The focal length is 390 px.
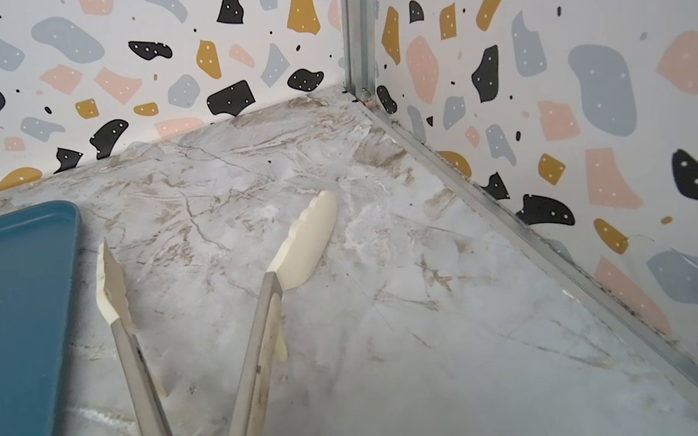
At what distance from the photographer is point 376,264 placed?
0.877ft

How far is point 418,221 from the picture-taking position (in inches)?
11.67

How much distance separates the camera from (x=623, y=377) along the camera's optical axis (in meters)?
0.204

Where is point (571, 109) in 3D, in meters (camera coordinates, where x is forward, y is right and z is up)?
(0.295, 0.152, 0.069)

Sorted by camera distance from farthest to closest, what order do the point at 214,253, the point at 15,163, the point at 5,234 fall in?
the point at 15,163, the point at 5,234, the point at 214,253

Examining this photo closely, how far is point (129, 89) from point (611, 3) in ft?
1.402

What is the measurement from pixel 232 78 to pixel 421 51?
21.6cm

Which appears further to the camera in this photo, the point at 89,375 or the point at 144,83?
the point at 144,83

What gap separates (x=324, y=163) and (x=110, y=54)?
25.5cm

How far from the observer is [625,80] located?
0.260m

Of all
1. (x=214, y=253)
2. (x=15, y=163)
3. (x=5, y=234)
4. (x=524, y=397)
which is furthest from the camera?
(x=15, y=163)

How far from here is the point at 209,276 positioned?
0.265 metres

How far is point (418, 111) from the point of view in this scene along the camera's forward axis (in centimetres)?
45.6

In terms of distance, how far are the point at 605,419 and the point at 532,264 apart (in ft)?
0.305

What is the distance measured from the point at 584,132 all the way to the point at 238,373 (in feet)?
0.899

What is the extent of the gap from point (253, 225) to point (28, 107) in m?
0.294

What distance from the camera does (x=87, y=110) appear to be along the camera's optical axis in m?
0.400

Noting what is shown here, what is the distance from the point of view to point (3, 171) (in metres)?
0.390

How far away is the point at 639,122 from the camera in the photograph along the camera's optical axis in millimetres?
259

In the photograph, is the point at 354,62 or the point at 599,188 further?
the point at 354,62

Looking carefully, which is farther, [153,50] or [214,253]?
[153,50]

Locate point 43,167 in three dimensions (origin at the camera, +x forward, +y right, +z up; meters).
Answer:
(0.407, -0.352, 0.055)

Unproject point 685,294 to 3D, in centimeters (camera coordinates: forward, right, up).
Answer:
(25.8, 20.1, -4.5)
